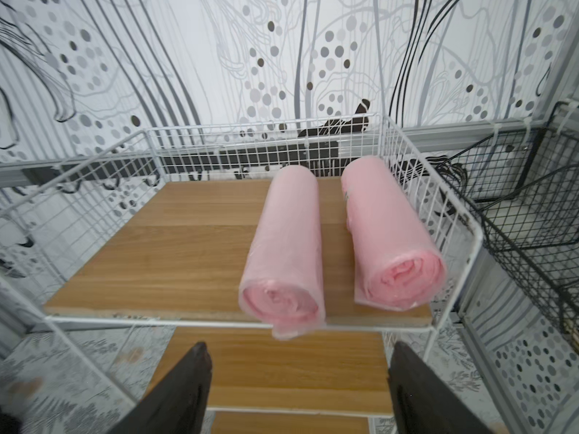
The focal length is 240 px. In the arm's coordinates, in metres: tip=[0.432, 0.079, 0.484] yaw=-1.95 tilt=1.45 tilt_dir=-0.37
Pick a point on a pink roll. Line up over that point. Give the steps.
Pink roll: pixel (401, 267)
Where the gripper would land: (313, 419)
Offset right in the image ≈ 0.059 m
Offset up in the image ≈ 0.059 m
Image right, in the arm's axes = (cos(yaw), sin(yaw)) = (cos(-1.95), sin(-1.95)) = (-0.370, -0.929)
Image up, in the arm's axes = (-sin(yaw), cos(yaw)) = (0.929, -0.370)
Move = offset right × image right + offset up × image up = 0.059 × (-0.370, -0.929) + 0.059 × (0.929, -0.370) = (0.033, -0.077) m
Target = tip + move = (0.432, 0.079) + (0.033, -0.077) = (0.465, 0.002) m
Distance to move = √(0.033² + (-0.077)²) = 0.084 m
Lined up before the move (within 0.02 m)? 0.084 ≥ 0.02, so no
